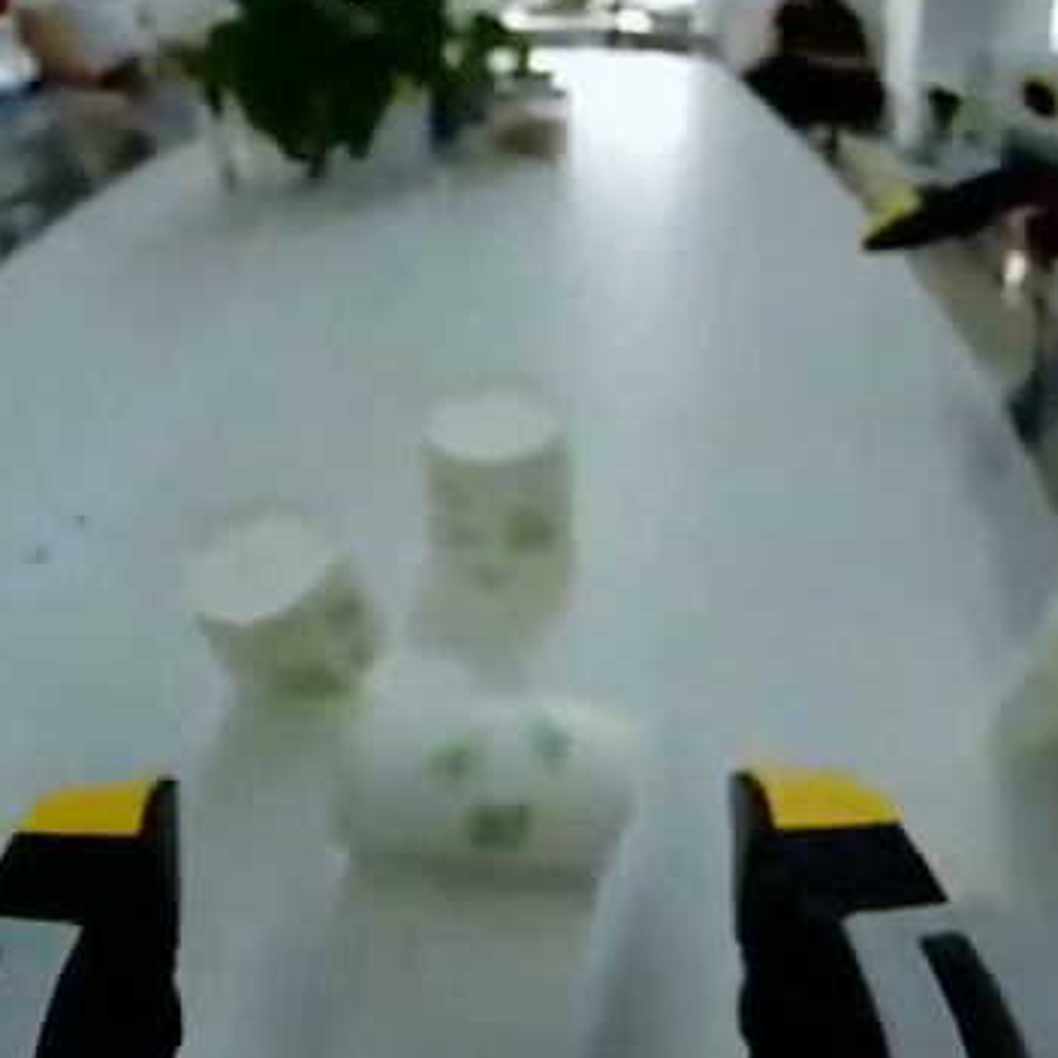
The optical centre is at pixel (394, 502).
Q: Can you work out the 3D position of the plant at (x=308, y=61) relative to the camera? Please use x right, y down, z forward and give the numbers in inches.
A: (-5.4, -17.9, 20.7)
Q: The camera defines the axes x right, y down, z forward. What's the position of the paper cup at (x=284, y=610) relative to it in inches?
A: (-1.9, 1.2, 7.3)
